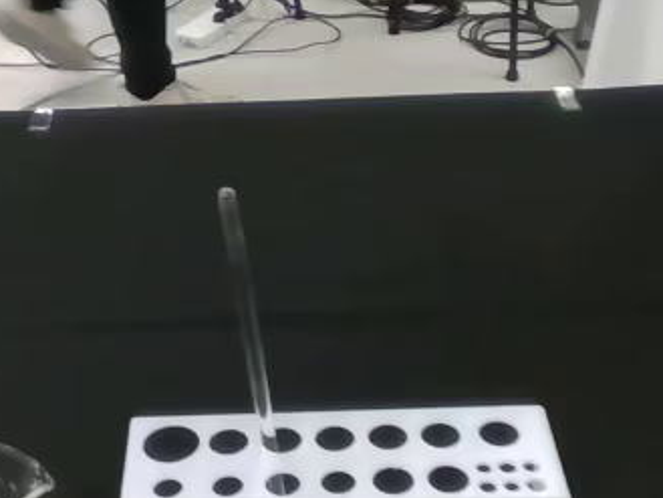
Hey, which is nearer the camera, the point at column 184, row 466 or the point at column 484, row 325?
point at column 184, row 466
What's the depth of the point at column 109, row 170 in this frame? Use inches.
42.0
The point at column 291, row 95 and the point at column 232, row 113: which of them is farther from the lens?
point at column 291, row 95
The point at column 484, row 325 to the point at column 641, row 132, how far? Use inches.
13.2
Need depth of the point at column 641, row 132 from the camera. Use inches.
44.1
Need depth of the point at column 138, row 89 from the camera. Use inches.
102.5
